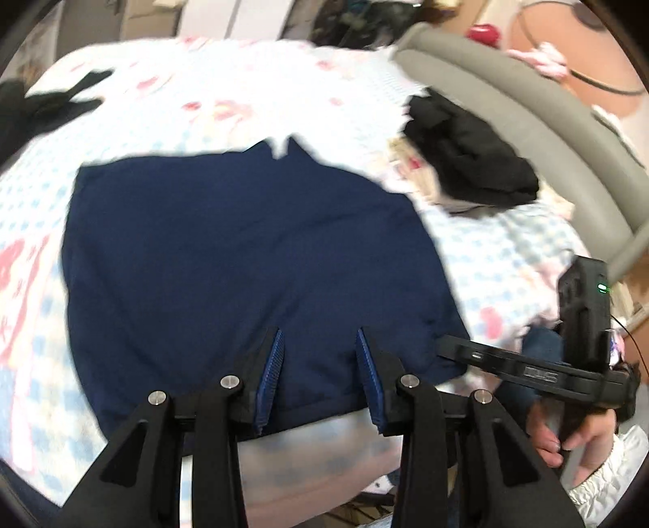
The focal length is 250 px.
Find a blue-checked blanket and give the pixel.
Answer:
(202,105)

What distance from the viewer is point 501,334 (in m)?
0.221

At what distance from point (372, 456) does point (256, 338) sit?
0.111 m

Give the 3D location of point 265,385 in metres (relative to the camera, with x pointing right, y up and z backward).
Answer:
(-0.019, -0.041, -0.082)

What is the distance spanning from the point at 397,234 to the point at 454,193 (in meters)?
0.179

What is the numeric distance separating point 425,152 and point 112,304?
1.482 ft

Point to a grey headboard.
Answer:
(527, 105)

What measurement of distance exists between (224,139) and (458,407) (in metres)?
0.332

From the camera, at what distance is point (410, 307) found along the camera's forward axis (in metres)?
0.192

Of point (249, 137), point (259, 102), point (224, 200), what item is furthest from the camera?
point (259, 102)

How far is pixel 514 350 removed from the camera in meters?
0.222

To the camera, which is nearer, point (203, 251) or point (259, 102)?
point (203, 251)

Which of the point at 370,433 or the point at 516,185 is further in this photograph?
the point at 516,185

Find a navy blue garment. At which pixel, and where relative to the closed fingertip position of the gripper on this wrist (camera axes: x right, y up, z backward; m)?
(243, 259), offset (-0.052, 0.042, -0.040)

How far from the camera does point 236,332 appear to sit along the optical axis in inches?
5.53

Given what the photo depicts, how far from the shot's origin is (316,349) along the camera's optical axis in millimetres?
150

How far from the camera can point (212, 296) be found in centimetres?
14.7

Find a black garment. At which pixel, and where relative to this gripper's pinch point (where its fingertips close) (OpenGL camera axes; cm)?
[471,159], offset (21.3, 18.9, -14.6)

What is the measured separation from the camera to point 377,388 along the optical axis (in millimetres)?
80

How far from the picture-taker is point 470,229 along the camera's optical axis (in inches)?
12.59

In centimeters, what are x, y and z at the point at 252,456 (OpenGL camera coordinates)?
(-3.6, -10.3, -10.7)
